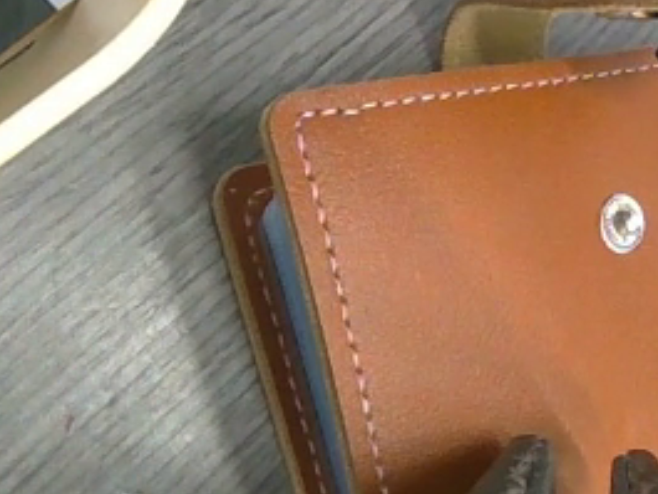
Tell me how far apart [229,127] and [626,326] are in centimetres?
6.3

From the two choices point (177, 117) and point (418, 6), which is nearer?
point (177, 117)

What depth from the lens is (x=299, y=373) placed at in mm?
147

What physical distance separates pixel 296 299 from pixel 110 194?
0.03 meters

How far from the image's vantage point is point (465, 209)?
0.14 m

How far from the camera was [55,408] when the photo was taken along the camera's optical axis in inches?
5.44

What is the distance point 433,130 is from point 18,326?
5.5cm

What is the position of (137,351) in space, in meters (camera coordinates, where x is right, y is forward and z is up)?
(-0.023, 0.143, -0.013)

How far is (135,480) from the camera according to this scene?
0.14m

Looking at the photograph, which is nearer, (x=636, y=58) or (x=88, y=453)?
(x=88, y=453)

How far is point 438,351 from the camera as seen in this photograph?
13.9 cm

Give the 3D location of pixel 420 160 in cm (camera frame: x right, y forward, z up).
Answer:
(1.2, 14.0, 1.1)

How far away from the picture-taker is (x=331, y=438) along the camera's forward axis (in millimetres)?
146

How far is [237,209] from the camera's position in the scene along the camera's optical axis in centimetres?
15.0

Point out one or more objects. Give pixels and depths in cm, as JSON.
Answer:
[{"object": "oval wooden tray", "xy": [38, 107], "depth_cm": 9.7}]

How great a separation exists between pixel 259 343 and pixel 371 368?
2.0 centimetres

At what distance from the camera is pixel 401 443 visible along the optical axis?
13.5cm
